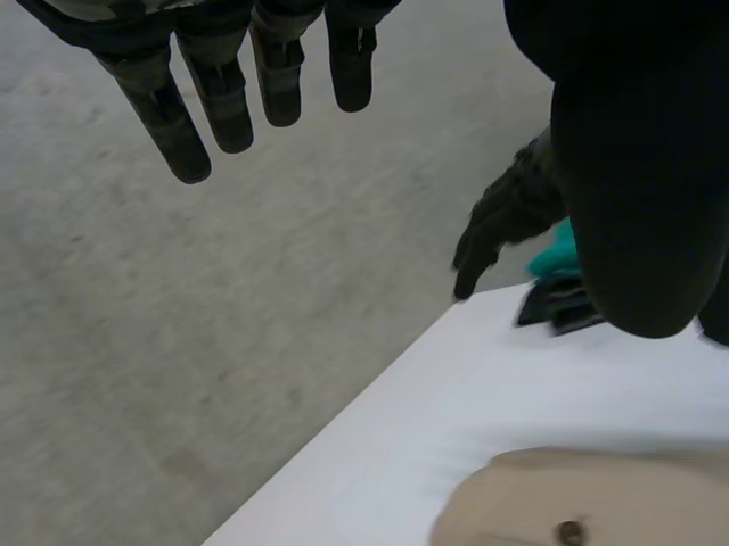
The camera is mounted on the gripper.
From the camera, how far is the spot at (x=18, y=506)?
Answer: Its depth is about 19.4 in.
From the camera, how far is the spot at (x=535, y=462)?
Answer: Its depth is about 15.5 in.
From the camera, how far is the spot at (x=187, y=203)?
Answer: Its depth is about 26.1 in.
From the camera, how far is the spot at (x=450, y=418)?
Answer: Its depth is about 21.6 in.
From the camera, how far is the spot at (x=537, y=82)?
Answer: Its depth is about 53.3 in.
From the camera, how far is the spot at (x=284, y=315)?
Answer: Its depth is about 28.5 in.
